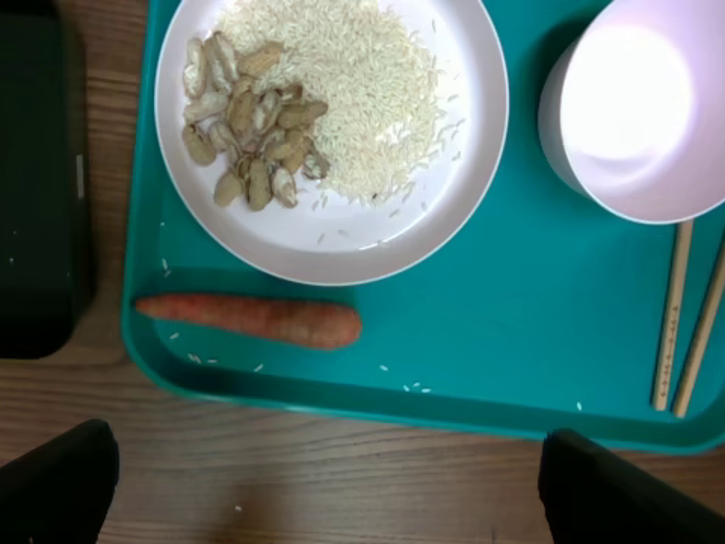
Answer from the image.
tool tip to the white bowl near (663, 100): 12 inches
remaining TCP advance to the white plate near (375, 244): 8 inches
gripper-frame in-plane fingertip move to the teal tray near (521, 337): Right 5 inches, then down 4 inches
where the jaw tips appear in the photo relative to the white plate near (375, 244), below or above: Below
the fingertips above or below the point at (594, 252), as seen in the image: Below
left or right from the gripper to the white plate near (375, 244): Right
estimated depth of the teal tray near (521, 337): 12 inches
